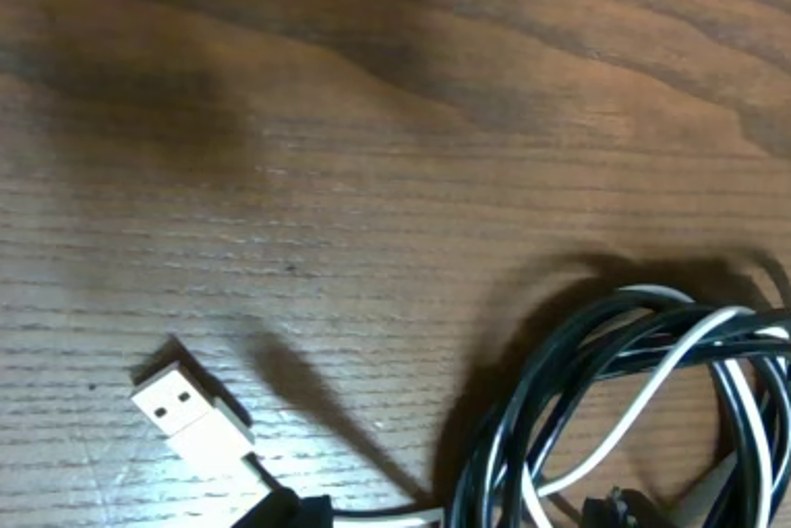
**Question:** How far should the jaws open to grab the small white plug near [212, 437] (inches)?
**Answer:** 0.6 in wide.

